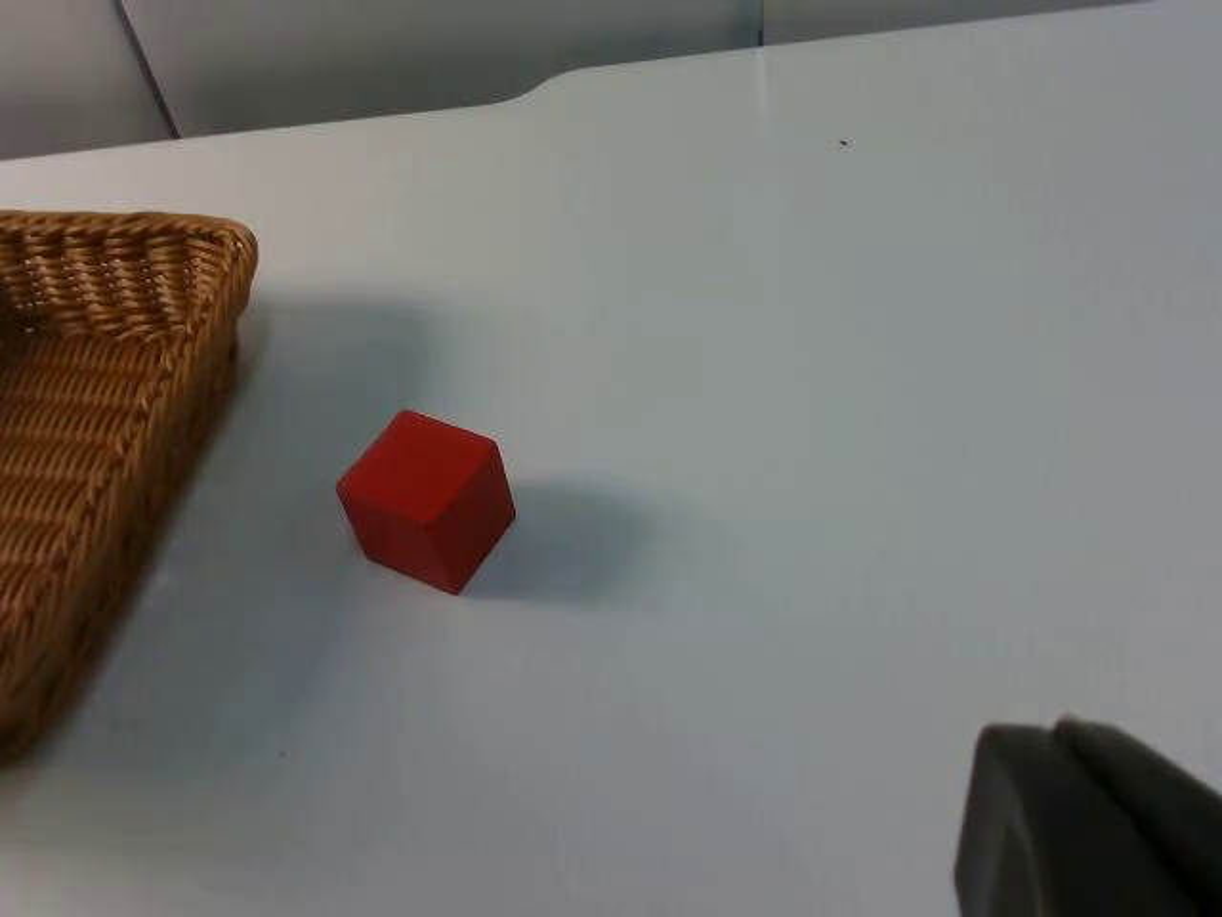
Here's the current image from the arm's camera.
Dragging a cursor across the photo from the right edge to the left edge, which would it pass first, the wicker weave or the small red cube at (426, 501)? the small red cube
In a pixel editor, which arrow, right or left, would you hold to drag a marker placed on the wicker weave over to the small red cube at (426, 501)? right
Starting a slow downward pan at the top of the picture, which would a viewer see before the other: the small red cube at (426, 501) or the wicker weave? the wicker weave
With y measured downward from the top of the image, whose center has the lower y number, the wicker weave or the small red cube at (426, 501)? the wicker weave
